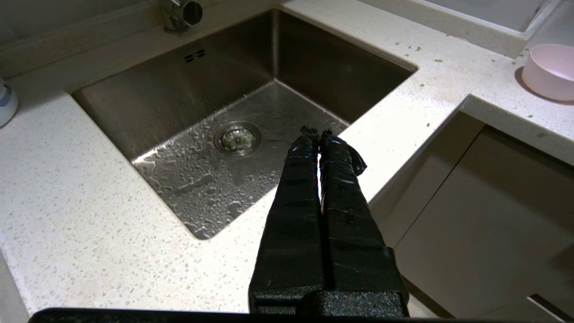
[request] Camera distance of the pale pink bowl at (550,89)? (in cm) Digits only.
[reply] 48
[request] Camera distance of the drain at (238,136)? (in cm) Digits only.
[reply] 72
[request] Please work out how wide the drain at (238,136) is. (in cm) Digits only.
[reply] 11
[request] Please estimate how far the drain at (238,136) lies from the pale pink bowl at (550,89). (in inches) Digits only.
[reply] 24
